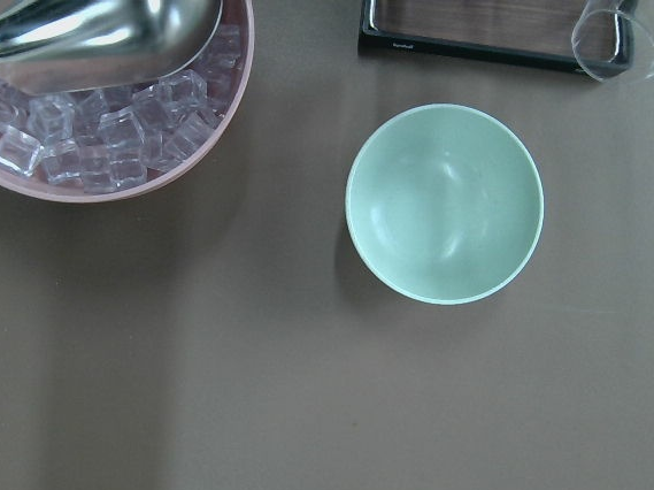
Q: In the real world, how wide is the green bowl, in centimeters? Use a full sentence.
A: Side to side, the width of the green bowl is about 13.3 cm.
